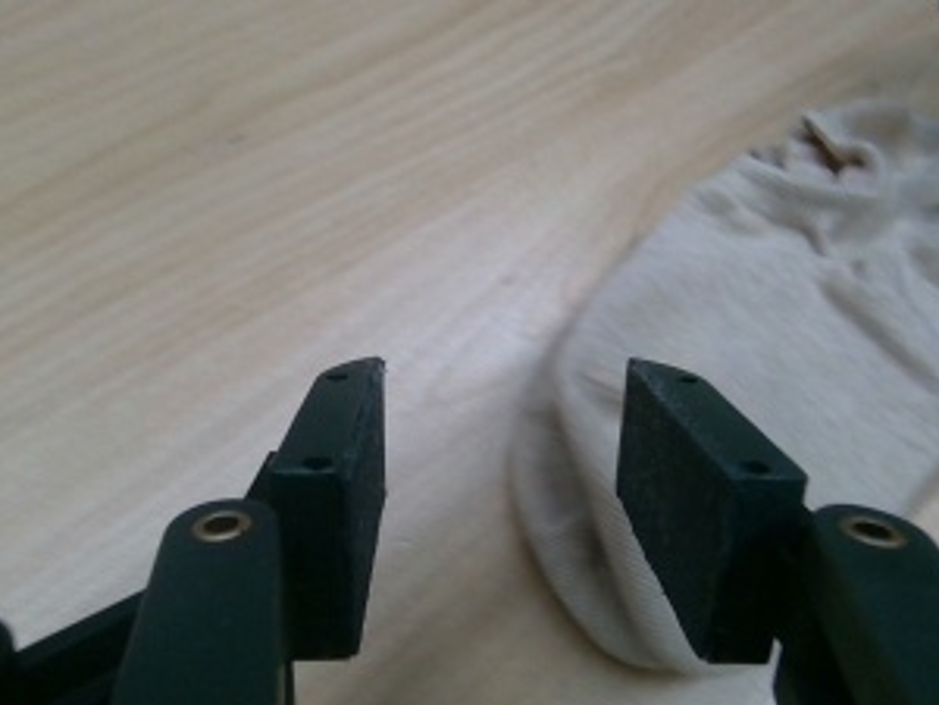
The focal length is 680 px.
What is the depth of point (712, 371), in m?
0.159
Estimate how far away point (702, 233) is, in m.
0.182
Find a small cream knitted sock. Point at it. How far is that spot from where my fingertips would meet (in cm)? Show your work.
Where the fingertips would meet: pixel (496, 421), depth: about 11.4 cm
Small cream knitted sock: pixel (827, 286), depth: about 17.2 cm
Forward = object depth - fingertip depth = 17.2 - 11.4 = 5.8 cm
Right of the fingertips: about 9.0 cm
Down from the fingertips: about -3.0 cm
Straight-line distance = sqrt(forward^2 + right^2 + down^2) = sqrt(5.8^2 + 9.0^2 + (-3.0)^2) = 11.1 cm
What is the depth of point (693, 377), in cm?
9.5
